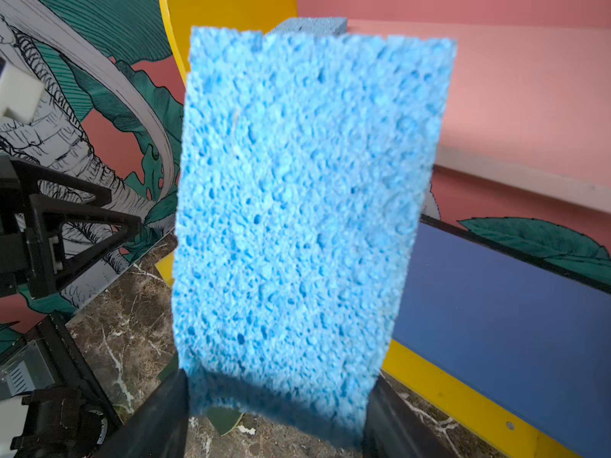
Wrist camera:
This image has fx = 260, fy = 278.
In reality, the light-blue sponge @ (311,123) is 7.1 cm wide.
Of the light-blue sponge @ (311,123) and the blue sponge @ (316,26), the shallower in depth is the light-blue sponge.
The estimated length of the light-blue sponge @ (311,123) is 10.9 cm.
